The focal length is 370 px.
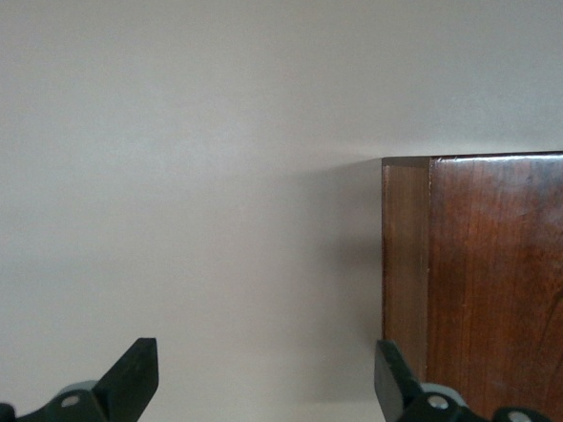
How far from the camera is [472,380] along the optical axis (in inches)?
14.93

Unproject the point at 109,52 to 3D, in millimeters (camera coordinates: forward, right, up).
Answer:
(555, -255, 235)

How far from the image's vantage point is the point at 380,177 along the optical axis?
56.3 centimetres

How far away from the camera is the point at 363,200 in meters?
0.569

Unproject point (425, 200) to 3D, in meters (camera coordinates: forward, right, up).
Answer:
(0.369, 0.145, 0.011)

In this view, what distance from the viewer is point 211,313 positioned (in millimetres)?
603

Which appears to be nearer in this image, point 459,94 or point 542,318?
point 542,318

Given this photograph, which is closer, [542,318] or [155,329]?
[542,318]

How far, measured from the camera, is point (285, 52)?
0.545 meters

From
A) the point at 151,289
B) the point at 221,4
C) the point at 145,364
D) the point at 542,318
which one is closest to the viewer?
the point at 145,364

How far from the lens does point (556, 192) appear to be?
0.350 meters

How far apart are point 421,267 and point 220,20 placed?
0.439 meters

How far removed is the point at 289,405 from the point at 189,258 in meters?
0.303

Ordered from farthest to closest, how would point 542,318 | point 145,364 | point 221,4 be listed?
point 221,4, point 542,318, point 145,364

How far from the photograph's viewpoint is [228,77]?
55.3 centimetres

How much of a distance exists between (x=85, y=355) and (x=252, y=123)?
47.8 centimetres

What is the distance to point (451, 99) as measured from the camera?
544mm

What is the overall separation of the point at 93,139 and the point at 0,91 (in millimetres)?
155

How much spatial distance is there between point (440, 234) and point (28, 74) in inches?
24.36

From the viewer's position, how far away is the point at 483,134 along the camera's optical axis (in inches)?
21.59

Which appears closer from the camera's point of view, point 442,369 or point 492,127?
point 442,369

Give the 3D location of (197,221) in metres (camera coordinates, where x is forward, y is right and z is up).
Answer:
(0.585, -0.133, -0.016)

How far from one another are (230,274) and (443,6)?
1.669 ft
